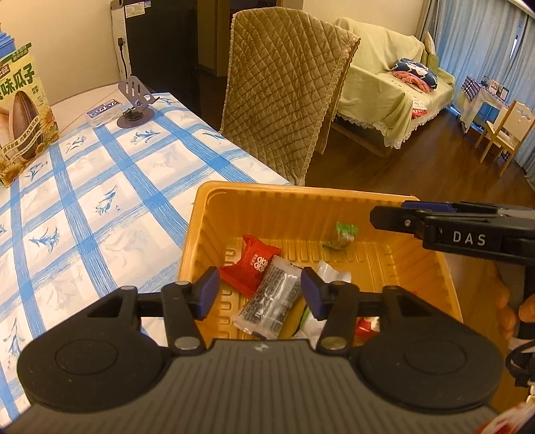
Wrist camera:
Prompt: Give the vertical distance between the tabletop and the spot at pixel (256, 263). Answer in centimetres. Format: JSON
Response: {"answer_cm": 2.6}

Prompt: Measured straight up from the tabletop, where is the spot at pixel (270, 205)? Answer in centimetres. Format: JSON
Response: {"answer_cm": 5.1}

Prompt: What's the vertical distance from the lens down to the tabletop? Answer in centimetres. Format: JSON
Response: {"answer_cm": 25.5}

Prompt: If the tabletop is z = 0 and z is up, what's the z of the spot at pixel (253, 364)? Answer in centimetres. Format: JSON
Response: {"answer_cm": 19.1}

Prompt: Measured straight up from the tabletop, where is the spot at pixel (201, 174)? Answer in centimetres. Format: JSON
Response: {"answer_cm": 0.0}

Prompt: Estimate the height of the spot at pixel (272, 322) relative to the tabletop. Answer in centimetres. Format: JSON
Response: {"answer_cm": 2.5}

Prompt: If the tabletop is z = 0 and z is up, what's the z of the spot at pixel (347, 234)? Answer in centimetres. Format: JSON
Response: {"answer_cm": 3.1}

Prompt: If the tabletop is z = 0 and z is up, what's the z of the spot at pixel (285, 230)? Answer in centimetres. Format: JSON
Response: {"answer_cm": 1.7}

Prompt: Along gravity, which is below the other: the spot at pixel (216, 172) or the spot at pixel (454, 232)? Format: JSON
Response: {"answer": "spot at pixel (216, 172)"}

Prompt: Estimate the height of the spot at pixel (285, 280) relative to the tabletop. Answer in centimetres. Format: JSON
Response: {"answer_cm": 2.6}

